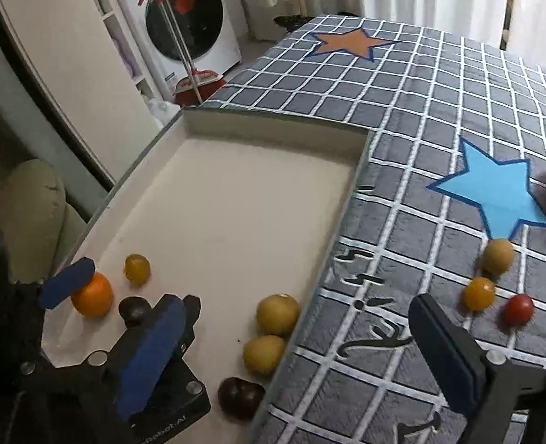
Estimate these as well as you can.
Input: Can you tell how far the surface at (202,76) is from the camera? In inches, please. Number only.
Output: 44.4
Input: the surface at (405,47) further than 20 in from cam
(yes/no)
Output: no
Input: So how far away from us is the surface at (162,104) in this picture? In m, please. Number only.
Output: 1.076
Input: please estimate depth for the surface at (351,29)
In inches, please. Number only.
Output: 16.7
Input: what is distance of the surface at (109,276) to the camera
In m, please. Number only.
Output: 0.229
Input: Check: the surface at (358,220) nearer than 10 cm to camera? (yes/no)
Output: no
